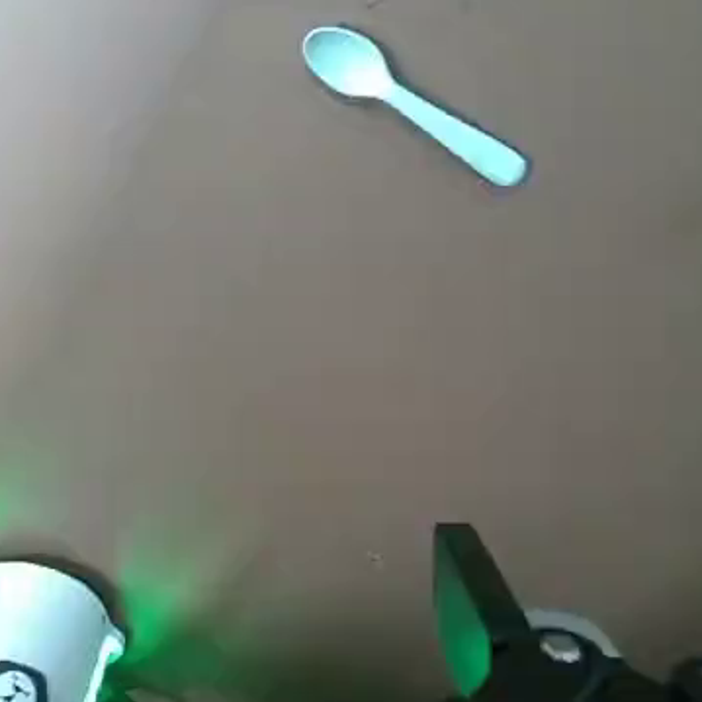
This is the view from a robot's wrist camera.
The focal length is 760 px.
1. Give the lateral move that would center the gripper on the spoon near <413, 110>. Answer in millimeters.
99 mm to the right
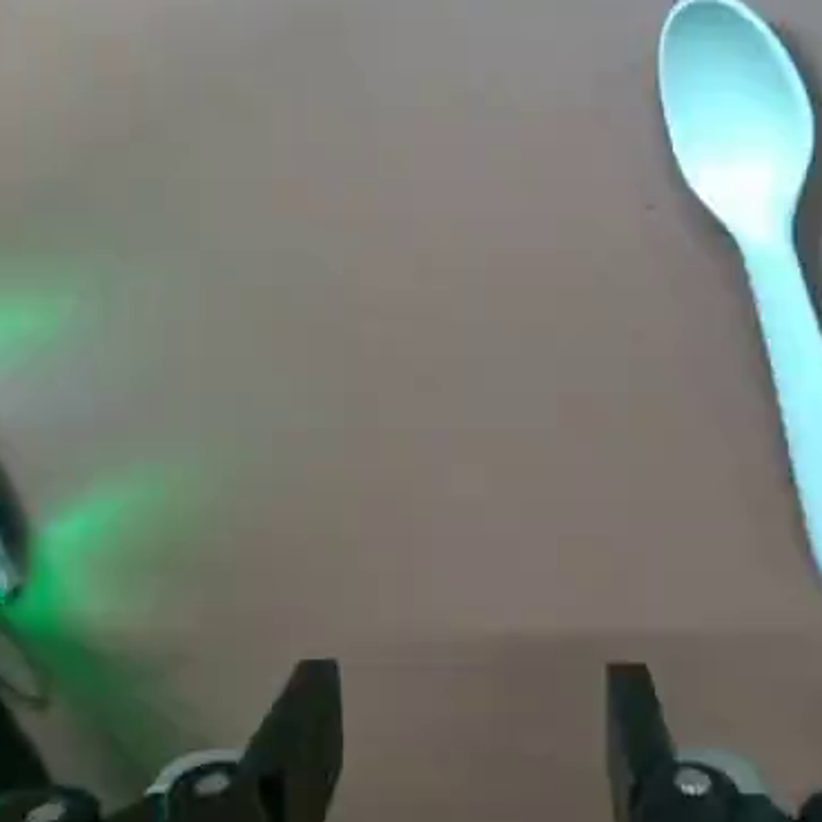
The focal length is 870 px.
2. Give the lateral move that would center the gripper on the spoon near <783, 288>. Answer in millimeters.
72 mm to the right
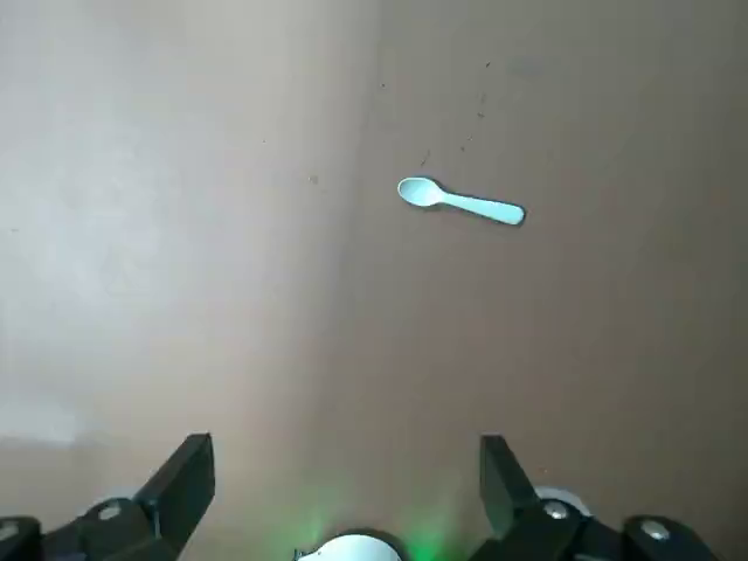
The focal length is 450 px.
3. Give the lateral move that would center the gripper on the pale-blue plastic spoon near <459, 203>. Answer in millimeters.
110 mm to the right
